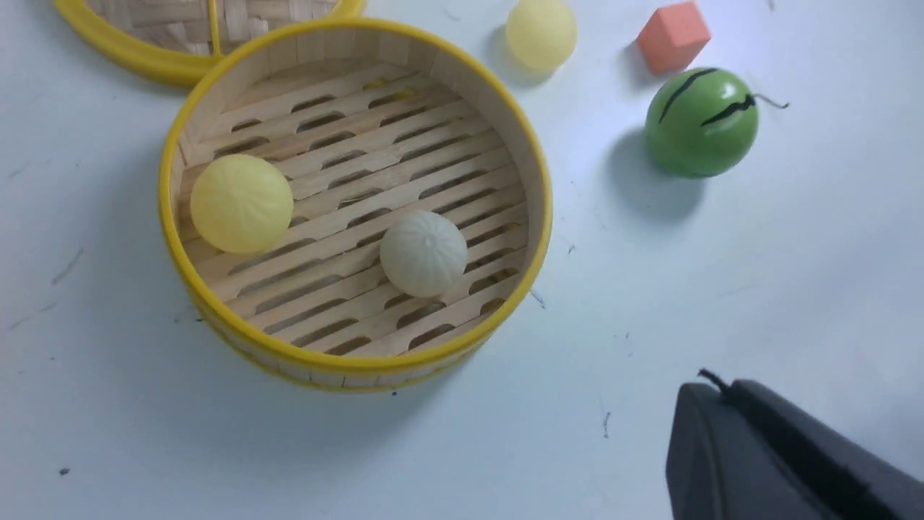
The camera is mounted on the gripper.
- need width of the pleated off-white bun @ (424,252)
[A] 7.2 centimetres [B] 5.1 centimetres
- [B] 5.1 centimetres
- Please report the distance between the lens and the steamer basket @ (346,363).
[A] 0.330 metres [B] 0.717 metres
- [A] 0.330 metres
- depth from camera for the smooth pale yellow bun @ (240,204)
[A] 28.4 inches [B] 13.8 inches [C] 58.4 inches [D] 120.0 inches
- [B] 13.8 inches
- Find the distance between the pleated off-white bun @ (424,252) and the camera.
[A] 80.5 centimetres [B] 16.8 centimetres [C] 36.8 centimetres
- [C] 36.8 centimetres
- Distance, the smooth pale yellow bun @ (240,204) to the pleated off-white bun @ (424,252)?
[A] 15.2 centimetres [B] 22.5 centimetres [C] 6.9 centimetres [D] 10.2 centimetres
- [D] 10.2 centimetres
